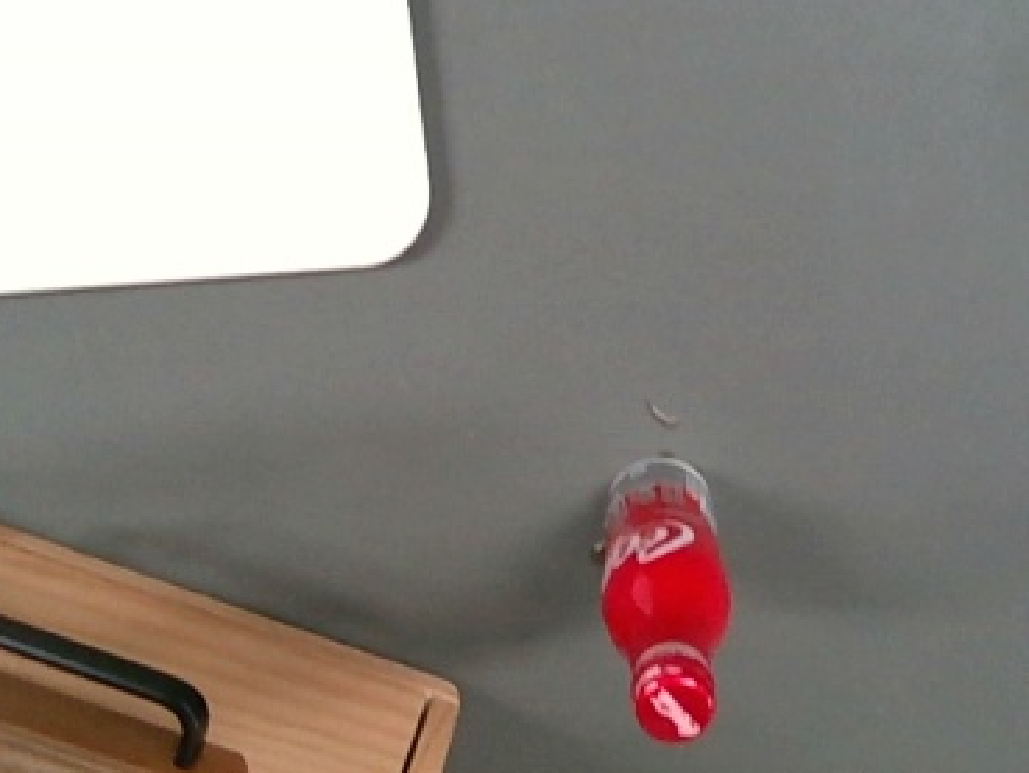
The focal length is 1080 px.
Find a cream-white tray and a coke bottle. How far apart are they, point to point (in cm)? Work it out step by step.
Cream-white tray: at (29, 18), depth ≈ 46.1 cm
Coke bottle: at (665, 593), depth ≈ 40.9 cm
Offset in the image plane ≈ 36.3 cm
Depth offset = 46.1 - 40.9 = 5.2 cm
Straight-line distance = sqrt(offset in the image plane^2 + depth offset^2) = sqrt(36.3^2 + 5.2^2) = 36.7 cm
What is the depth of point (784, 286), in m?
0.501
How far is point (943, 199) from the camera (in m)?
0.489
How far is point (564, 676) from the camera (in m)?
0.566
